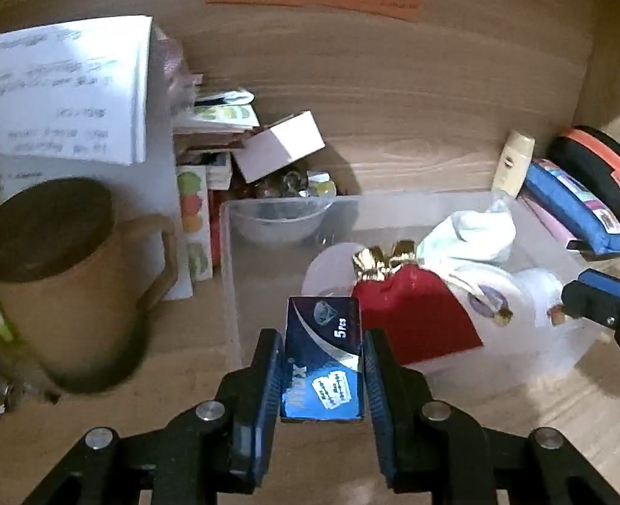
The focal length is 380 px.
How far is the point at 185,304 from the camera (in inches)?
11.28

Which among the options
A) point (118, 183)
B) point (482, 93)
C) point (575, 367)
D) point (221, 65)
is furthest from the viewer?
point (482, 93)

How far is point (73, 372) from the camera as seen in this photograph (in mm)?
191

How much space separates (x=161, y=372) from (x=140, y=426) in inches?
1.72

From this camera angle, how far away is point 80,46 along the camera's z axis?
0.415 ft

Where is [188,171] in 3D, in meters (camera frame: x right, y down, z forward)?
(-0.082, -0.054, 0.240)

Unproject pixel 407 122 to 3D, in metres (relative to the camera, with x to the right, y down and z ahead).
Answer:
(0.108, -0.146, 0.394)

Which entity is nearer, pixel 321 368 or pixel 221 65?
pixel 321 368

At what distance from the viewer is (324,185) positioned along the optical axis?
334 mm

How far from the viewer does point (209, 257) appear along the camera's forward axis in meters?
0.29

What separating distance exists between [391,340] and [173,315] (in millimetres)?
172

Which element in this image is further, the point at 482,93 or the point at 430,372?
the point at 482,93

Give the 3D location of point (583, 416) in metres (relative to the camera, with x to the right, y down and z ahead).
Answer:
(0.212, 0.130, 0.214)

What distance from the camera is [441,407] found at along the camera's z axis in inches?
2.97

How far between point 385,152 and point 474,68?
15.2 cm

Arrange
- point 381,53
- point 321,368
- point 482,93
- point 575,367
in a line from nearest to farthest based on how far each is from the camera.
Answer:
point 321,368 → point 575,367 → point 381,53 → point 482,93

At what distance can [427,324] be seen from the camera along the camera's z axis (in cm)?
19.8

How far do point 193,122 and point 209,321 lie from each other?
0.476 feet

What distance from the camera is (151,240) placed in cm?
23.4

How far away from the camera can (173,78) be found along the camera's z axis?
226mm

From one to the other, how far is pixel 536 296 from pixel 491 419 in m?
0.09

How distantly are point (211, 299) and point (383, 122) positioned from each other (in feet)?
0.84

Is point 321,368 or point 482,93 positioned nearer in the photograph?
point 321,368
